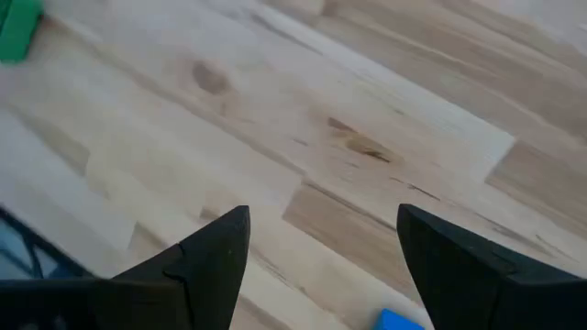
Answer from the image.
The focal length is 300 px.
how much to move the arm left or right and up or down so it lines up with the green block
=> Left 9.8 inches; up 3.1 inches
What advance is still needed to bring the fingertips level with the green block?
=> 7.2 inches
